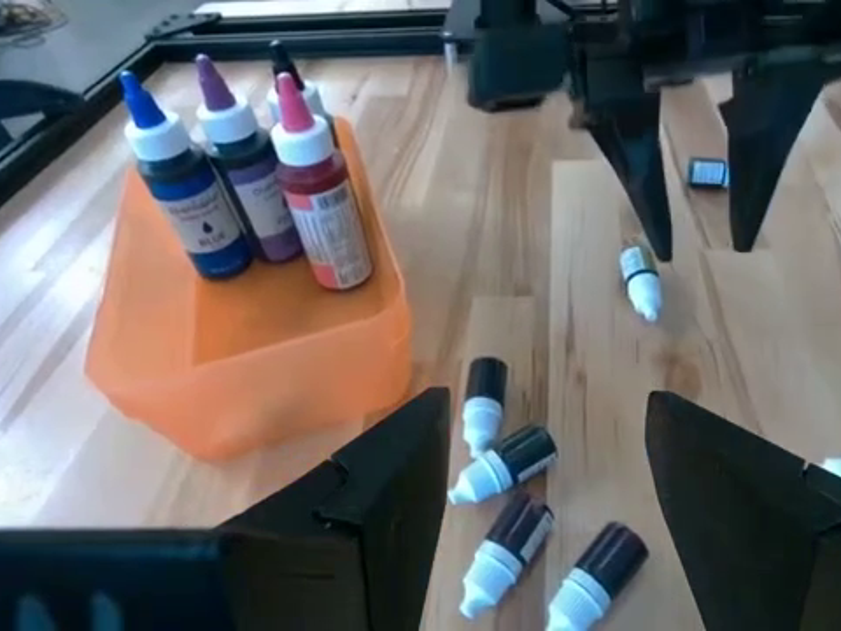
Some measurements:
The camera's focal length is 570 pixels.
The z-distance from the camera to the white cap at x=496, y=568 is 21 centimetres.
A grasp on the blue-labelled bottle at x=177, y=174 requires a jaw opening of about 3 centimetres.
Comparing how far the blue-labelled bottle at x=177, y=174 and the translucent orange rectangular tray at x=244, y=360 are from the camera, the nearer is the translucent orange rectangular tray.
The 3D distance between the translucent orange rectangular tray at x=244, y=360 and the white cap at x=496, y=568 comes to 12 centimetres.
